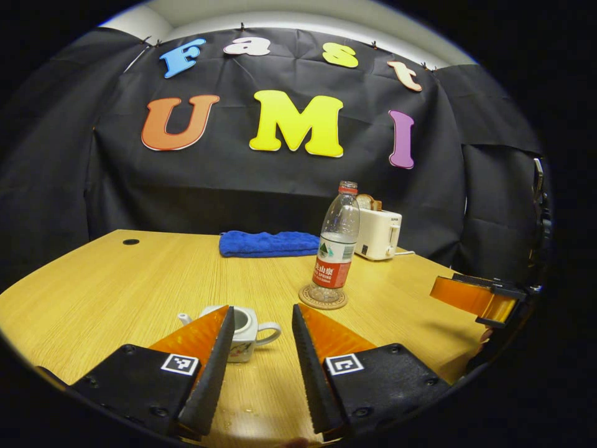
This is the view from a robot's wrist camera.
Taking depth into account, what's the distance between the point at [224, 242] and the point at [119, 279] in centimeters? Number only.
30.2
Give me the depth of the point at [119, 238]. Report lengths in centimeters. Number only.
44.3
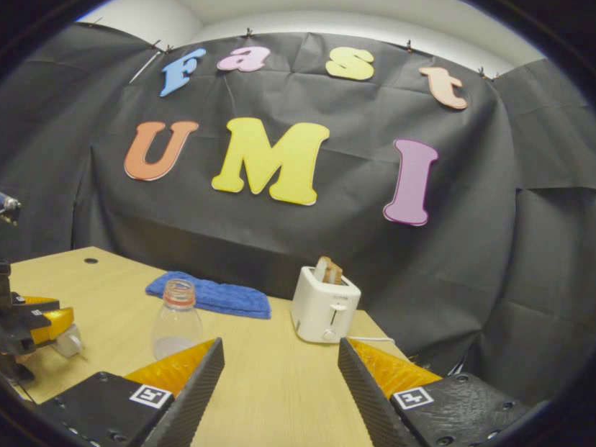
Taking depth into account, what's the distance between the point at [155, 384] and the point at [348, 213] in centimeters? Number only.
69.6
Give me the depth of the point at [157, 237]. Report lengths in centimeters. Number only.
77.3
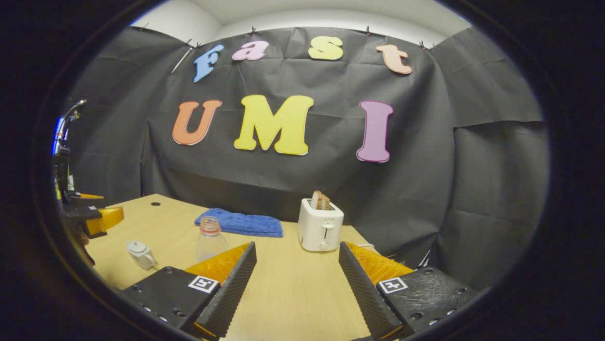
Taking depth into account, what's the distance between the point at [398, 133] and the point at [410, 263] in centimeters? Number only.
82.7
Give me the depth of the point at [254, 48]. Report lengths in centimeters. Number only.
79.5
